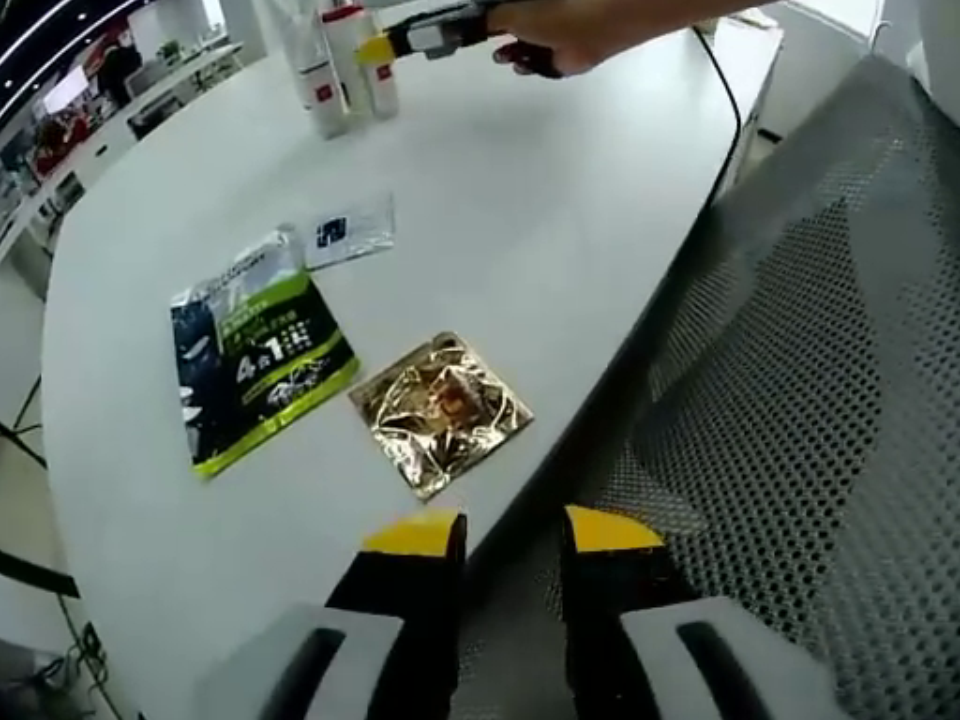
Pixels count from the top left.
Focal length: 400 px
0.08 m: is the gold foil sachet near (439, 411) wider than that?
No.
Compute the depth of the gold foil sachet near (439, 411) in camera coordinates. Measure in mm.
Approximately 173 mm.
